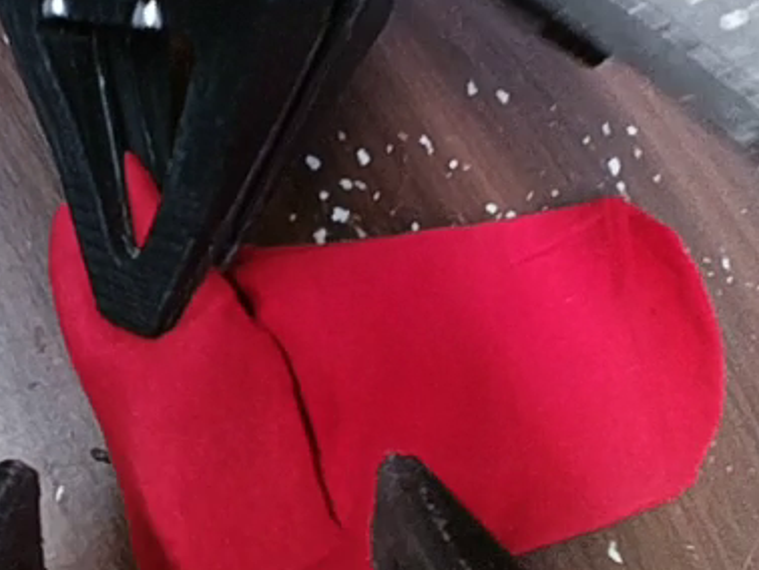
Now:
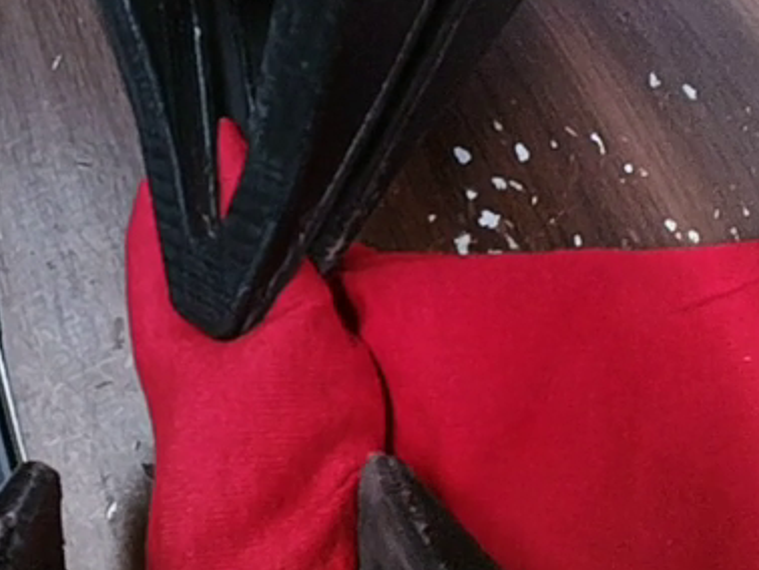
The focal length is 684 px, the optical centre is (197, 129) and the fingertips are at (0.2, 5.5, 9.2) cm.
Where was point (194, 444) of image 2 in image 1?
[156, 426]
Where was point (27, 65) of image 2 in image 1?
out of view
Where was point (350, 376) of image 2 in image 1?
[262, 353]
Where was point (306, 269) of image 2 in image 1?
[211, 272]
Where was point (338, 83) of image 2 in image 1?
[244, 133]
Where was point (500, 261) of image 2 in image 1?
[363, 247]
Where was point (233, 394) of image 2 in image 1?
[176, 381]
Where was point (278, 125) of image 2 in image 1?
[194, 165]
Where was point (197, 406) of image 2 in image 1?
[148, 395]
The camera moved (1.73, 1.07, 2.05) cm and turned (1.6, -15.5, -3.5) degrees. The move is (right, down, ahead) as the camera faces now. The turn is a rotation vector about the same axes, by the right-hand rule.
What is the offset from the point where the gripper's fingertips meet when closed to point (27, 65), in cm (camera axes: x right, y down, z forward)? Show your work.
In image 1: out of view, so can't triangulate
Estimated depth ~ 16.7 cm
Right of the camera ~ -4.3 cm
Down from the camera ~ -1.6 cm
Offset = (right, down, depth) - fingertips = (-4.3, -1.6, 16.7) - (0.2, 5.5, 9.2) = (-4.5, -7.1, 7.5) cm
Between the fingers? no
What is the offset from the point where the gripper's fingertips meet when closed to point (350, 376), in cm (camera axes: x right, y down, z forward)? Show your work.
In image 1: (262, 353)
Lens distortion: too large to triangulate
Estimated depth ~ 10.0 cm
Right of the camera ~ 2.4 cm
Down from the camera ~ 3.8 cm
Offset = (right, down, depth) - fingertips = (2.4, 3.8, 10.0) - (0.2, 5.5, 9.2) = (2.2, -1.7, 0.8) cm
Between the fingers? maybe
